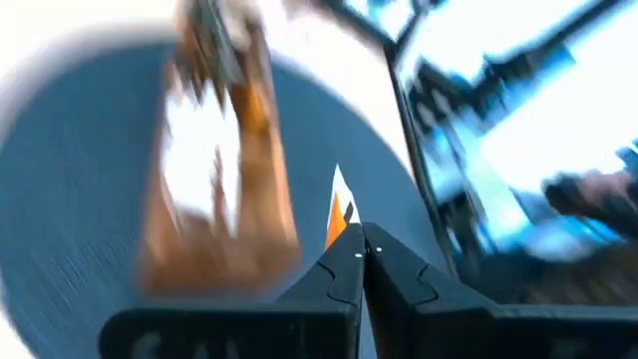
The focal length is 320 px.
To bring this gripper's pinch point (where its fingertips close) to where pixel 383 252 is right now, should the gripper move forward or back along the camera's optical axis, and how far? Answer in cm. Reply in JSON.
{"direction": "back", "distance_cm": 2.9}

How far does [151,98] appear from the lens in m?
0.255

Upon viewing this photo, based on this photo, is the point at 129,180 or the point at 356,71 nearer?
the point at 129,180

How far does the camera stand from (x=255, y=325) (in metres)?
0.035

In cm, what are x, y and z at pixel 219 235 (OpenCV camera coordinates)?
(-5.3, 2.7, 16.7)

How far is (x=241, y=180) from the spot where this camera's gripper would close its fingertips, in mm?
104

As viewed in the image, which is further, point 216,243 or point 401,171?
point 401,171

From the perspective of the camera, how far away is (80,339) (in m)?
0.149

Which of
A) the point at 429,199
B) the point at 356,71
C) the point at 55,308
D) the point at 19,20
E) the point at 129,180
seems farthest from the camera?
the point at 356,71

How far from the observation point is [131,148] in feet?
0.722

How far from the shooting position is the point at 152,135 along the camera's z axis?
0.236 m

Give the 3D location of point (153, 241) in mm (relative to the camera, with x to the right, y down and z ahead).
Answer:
(-85, 30, 162)

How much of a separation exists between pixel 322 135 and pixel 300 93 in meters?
0.065

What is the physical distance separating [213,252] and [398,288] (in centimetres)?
12.9

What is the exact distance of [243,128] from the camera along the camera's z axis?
0.733 feet

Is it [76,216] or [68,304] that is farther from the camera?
[76,216]

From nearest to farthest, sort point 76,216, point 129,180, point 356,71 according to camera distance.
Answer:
point 76,216 < point 129,180 < point 356,71

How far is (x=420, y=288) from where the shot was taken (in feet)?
0.207

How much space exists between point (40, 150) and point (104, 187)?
3.9 cm

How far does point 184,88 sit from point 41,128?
0.281 ft

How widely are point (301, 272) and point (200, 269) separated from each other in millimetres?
87

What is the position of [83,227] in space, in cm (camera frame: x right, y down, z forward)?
(-13.1, 2.5, 17.5)

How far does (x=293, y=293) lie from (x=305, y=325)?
0.028m

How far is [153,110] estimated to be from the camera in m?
0.249

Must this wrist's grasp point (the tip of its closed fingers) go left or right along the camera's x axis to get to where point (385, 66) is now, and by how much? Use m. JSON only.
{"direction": "right", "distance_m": 0.112}

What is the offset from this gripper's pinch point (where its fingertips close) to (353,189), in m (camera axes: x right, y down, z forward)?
(0.023, -0.012, 0.230)

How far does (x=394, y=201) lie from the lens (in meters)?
0.370
